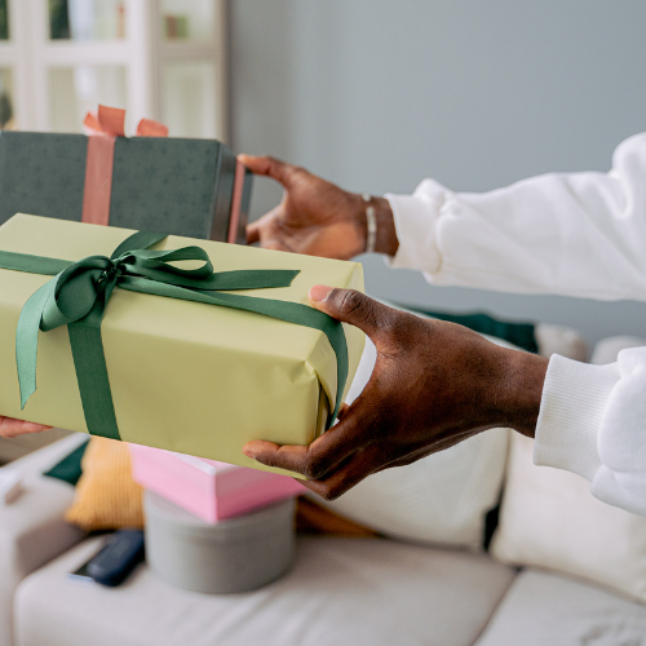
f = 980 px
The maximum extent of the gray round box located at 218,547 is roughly 0.22 m.
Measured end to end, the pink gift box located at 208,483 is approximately 0.26 m.
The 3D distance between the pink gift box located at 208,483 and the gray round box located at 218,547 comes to 0.10 m.
